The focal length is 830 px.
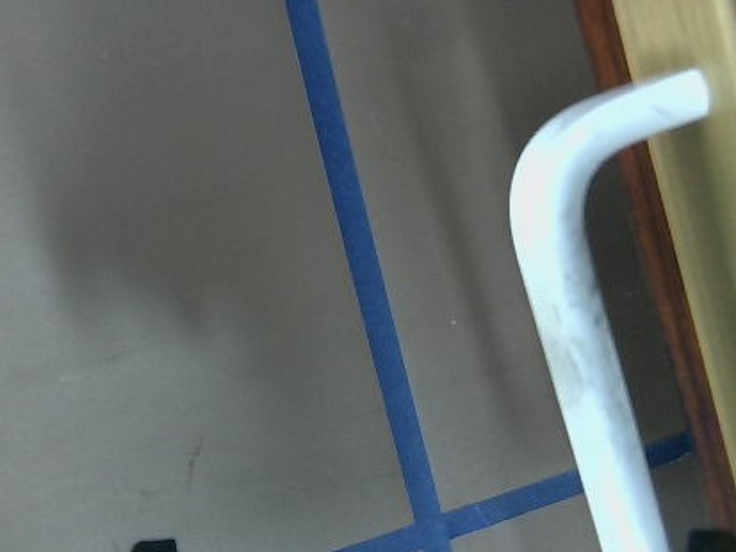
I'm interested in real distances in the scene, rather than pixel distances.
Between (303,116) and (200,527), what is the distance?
5.39 inches

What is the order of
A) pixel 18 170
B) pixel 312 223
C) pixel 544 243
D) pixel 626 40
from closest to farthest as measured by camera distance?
pixel 544 243 < pixel 626 40 < pixel 18 170 < pixel 312 223

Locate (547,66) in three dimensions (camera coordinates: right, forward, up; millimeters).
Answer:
(60, 276, 70)

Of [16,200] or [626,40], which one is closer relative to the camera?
[626,40]

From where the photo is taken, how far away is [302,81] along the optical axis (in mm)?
258

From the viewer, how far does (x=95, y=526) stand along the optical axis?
0.858 feet

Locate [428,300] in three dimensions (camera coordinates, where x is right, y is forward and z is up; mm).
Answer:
(20, 277, -8)

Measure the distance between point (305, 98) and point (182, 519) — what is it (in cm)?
14.1

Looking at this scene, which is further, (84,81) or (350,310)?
(350,310)

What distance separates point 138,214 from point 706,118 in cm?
16.5

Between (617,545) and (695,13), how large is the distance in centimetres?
10.0

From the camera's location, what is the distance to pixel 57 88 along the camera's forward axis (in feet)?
0.794

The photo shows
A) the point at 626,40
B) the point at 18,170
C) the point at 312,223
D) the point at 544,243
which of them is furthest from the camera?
the point at 312,223

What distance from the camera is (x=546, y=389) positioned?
0.292 m

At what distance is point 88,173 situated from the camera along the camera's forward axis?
0.811 feet

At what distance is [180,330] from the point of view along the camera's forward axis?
0.260 metres

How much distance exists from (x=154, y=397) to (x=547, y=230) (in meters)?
0.155

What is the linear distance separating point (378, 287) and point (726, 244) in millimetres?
127

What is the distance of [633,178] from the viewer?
196mm

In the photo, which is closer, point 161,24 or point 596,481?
point 596,481

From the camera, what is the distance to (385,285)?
0.273 metres

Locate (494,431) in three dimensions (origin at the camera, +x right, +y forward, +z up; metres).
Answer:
(0.044, 0.289, -0.054)

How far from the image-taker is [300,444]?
274 mm
